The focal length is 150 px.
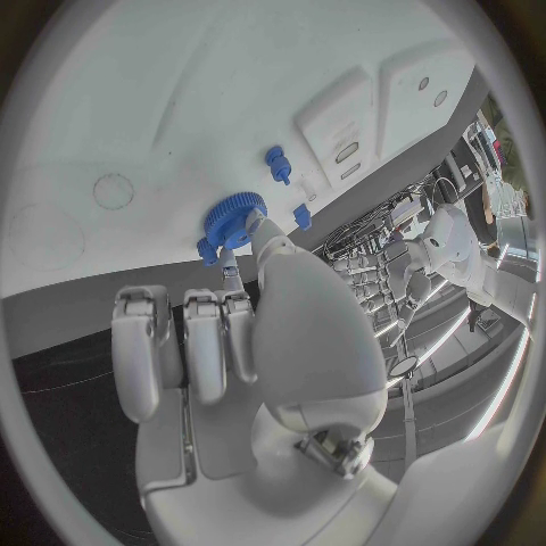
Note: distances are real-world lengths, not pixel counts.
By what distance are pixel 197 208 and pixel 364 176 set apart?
0.740 ft

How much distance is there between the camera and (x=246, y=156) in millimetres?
86

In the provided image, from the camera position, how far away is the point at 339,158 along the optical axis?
11.1 centimetres

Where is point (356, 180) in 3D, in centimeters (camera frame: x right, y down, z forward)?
(12.9, -10.8, 18.6)

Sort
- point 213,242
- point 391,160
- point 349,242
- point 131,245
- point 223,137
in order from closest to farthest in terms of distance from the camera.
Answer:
1. point 223,137
2. point 131,245
3. point 213,242
4. point 391,160
5. point 349,242

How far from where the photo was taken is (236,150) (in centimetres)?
7.9

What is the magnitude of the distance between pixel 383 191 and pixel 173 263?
0.464m

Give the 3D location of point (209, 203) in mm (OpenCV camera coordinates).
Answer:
(-44, -43, 107)

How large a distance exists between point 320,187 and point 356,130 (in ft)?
0.255

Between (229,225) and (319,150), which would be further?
(229,225)

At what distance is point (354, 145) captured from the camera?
3.92 inches

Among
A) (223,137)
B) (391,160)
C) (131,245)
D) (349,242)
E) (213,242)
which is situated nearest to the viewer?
(223,137)

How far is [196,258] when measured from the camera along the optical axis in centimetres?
17.5

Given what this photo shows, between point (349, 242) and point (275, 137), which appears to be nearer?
point (275, 137)

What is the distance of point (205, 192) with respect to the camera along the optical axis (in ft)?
0.313

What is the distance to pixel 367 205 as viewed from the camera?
36.5 cm

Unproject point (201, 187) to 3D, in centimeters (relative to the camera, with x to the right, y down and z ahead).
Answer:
(-4.3, -4.5, 9.0)

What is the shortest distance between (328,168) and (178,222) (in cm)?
13.2

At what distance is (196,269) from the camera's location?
212 millimetres

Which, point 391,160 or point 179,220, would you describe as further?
point 391,160

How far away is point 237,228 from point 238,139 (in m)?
0.059

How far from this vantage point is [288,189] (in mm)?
141

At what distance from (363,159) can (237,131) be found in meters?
0.133
